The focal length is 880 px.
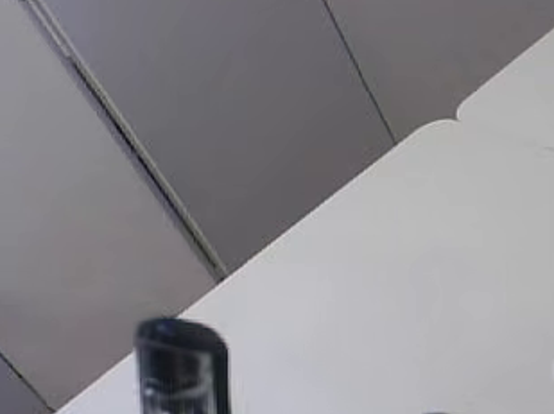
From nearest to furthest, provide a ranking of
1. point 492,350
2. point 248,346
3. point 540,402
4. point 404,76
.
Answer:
point 540,402 < point 492,350 < point 248,346 < point 404,76

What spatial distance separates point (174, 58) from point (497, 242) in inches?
30.47

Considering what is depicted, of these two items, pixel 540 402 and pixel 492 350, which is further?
pixel 492 350

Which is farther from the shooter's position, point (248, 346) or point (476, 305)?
point (248, 346)

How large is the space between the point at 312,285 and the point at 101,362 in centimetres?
83.0

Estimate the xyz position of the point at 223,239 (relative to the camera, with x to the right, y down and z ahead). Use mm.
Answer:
(-91, 55, 1484)

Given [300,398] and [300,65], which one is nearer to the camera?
[300,398]

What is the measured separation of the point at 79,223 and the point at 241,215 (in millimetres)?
273

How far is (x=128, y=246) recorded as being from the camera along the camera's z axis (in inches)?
56.32

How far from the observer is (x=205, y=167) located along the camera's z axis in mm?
1438

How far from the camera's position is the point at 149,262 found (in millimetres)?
1453

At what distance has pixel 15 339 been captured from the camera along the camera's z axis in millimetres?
1479

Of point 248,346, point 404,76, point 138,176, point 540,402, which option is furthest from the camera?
point 404,76

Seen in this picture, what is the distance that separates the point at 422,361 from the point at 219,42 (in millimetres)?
866

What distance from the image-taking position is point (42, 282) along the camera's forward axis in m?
1.432

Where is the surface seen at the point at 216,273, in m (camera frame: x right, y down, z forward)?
(-0.104, 0.114, 1.497)

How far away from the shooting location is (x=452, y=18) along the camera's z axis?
1597 millimetres

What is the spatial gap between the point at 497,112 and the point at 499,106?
1.2 cm

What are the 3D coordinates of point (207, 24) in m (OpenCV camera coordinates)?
(-0.110, -0.285, 1.391)

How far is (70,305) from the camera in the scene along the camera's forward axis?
1463mm

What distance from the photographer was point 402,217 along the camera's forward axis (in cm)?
81.9

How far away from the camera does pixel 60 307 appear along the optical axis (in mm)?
1462
